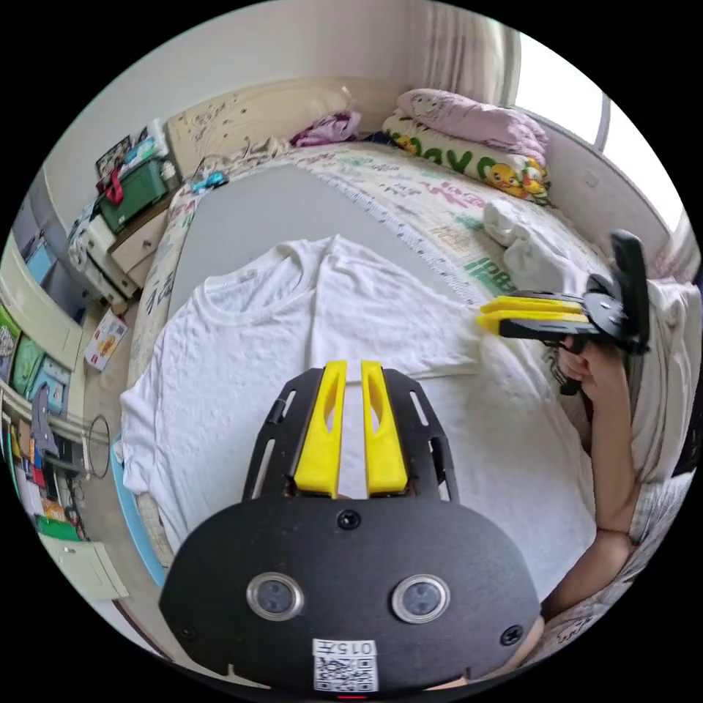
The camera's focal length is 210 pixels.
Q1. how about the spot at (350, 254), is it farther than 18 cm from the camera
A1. Yes

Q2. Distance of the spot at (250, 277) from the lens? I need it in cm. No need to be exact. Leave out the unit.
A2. 30

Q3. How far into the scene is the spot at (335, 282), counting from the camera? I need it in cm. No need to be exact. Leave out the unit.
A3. 29

